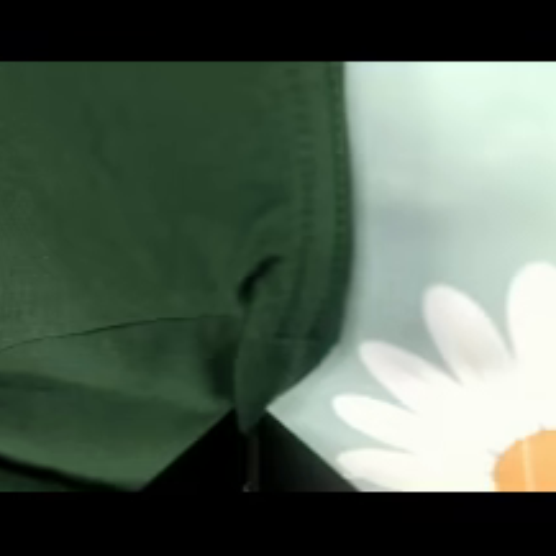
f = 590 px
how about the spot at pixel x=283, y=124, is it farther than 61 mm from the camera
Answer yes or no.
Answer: yes
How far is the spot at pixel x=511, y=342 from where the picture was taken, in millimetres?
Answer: 133 mm
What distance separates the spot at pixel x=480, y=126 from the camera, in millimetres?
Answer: 114 mm
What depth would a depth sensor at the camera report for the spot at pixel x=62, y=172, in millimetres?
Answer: 146 mm
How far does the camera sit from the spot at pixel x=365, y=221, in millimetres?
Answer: 130 mm
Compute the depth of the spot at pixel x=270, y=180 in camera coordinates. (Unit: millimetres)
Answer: 131 mm
